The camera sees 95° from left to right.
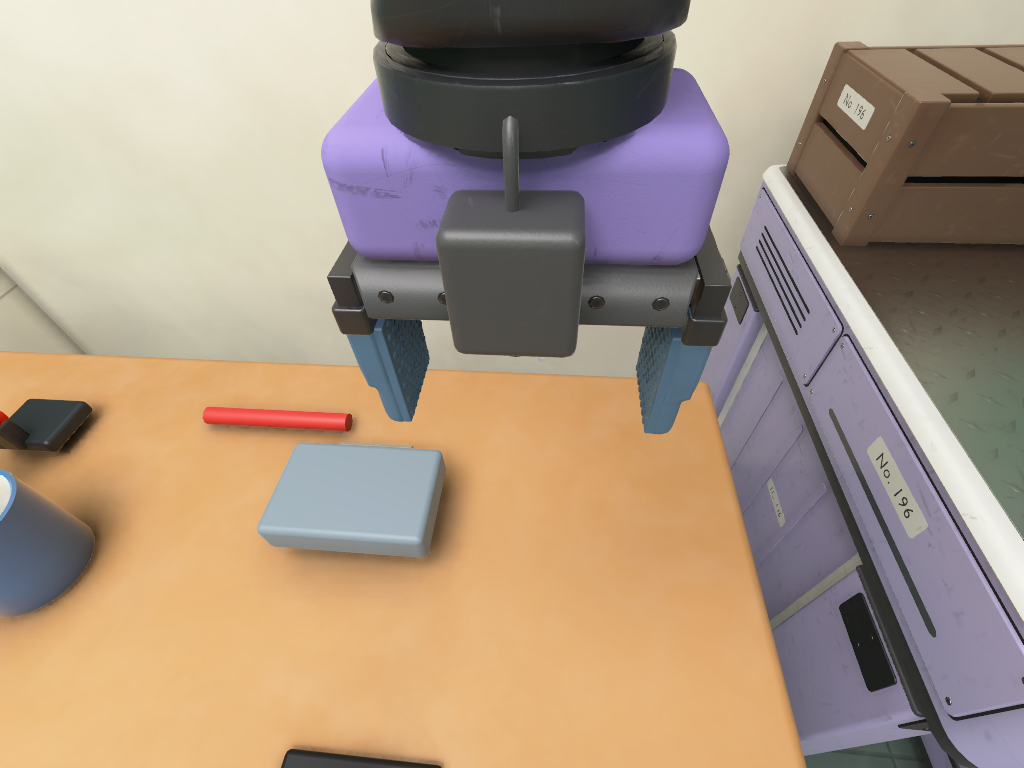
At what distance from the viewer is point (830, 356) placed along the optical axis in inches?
19.66

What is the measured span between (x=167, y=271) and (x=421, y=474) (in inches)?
40.85

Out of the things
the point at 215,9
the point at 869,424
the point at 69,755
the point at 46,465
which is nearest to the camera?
the point at 69,755

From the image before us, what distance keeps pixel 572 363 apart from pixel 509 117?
110.9 cm

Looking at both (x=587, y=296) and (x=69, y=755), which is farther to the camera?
(x=69, y=755)

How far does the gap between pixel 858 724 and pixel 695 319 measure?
52.3 centimetres

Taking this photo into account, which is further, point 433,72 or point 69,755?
point 69,755

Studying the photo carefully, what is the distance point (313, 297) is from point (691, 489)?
96.0 cm

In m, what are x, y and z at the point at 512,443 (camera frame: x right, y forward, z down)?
(0.001, 0.493, 0.062)

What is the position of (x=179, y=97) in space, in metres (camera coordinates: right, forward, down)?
(-0.564, 0.796, -0.486)

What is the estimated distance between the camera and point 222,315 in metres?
1.171

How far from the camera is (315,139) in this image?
0.828 metres

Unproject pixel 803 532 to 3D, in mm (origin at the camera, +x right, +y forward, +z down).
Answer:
(364, 586, 185)

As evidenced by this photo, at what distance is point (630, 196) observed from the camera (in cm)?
10.8

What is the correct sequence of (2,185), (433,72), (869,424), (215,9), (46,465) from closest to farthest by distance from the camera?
(433,72), (869,424), (46,465), (215,9), (2,185)

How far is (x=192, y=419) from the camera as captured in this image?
52.9cm

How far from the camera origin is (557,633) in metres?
0.371

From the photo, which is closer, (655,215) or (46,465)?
(655,215)

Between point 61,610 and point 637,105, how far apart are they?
560mm

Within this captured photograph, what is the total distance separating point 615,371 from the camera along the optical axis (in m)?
1.196

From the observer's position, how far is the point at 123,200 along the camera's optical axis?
37.52 inches

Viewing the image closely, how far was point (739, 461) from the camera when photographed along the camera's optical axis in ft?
2.595

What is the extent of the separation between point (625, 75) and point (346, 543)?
1.246 ft
